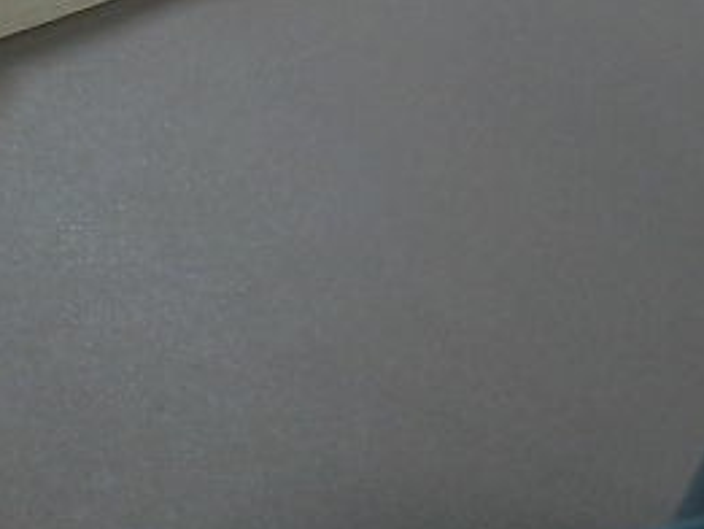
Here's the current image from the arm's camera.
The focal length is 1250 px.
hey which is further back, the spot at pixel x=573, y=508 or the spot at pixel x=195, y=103 The spot at pixel x=195, y=103.
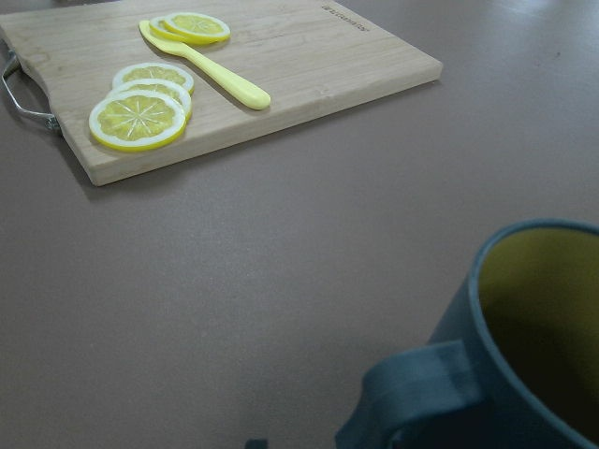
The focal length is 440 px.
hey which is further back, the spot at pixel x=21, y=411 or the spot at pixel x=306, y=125 The spot at pixel x=306, y=125.
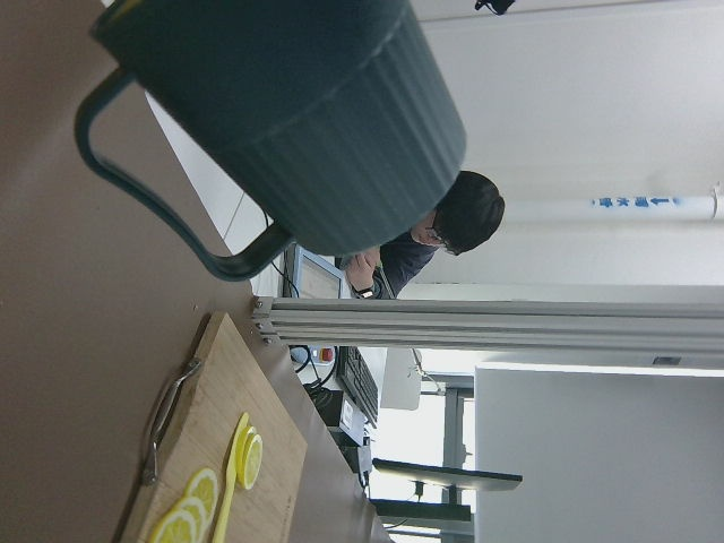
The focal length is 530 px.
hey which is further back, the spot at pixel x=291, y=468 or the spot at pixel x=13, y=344 The spot at pixel x=291, y=468.
